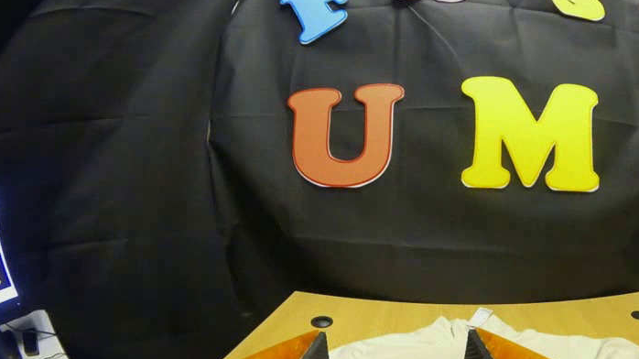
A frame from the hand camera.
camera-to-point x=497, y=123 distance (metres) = 0.556
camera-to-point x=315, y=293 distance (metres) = 0.813
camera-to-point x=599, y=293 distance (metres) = 0.445
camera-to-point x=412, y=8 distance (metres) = 0.665
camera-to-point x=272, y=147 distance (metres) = 0.817
